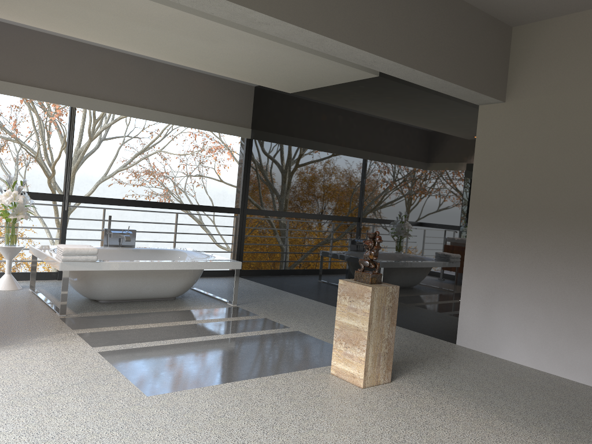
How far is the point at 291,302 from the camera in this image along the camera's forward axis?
638 centimetres

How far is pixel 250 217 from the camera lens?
791 centimetres

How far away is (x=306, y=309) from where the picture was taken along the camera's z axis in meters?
6.04

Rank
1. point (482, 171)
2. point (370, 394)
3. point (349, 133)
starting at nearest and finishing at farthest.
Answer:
point (370, 394), point (482, 171), point (349, 133)

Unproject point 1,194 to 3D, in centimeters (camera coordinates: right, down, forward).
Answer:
(-327, -25, 570)

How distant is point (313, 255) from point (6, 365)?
3.99 metres

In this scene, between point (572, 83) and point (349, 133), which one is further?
point (349, 133)

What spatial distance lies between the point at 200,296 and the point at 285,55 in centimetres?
299

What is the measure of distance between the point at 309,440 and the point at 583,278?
8.97 feet

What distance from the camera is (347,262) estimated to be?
620 cm

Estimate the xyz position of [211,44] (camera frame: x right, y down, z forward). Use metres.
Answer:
(-0.87, -1.78, 5.29)

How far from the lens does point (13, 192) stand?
5593 mm

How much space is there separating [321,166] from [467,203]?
2225 mm

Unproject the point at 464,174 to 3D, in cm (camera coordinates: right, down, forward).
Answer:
(164, -41, 499)

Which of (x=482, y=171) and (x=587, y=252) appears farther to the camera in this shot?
(x=482, y=171)

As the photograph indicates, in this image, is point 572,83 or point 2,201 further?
point 2,201

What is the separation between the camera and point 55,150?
7.78m

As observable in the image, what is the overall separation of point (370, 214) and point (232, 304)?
190cm

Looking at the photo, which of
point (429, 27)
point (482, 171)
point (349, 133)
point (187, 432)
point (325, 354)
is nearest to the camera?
point (187, 432)

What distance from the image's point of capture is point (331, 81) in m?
6.39

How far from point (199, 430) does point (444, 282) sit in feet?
10.4

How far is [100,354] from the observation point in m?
3.72

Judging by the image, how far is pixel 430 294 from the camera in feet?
17.2
